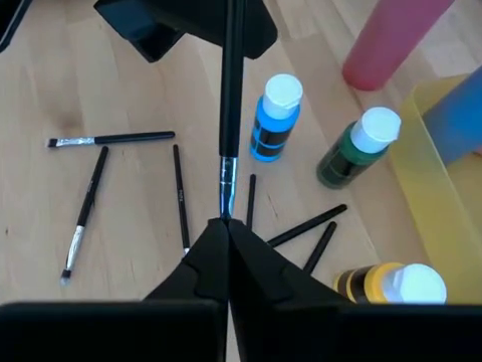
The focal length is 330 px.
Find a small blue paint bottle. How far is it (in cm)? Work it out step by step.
Pixel: (277, 105)
Opposite edges: (256, 114), (296, 121)
Size in pixels = sqrt((296 - 256)**2 + (121 - 114)**2) = 41 px
Physical size ~ 3.1 cm
Distance from the camera = focal length * physical size / size in pixels = 330 * 3.1 / 41 = 25.0 cm
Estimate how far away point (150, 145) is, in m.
0.336
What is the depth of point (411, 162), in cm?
28.2
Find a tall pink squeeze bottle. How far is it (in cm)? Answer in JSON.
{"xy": [403, 19], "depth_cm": 25.9}
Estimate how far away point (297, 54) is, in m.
0.364
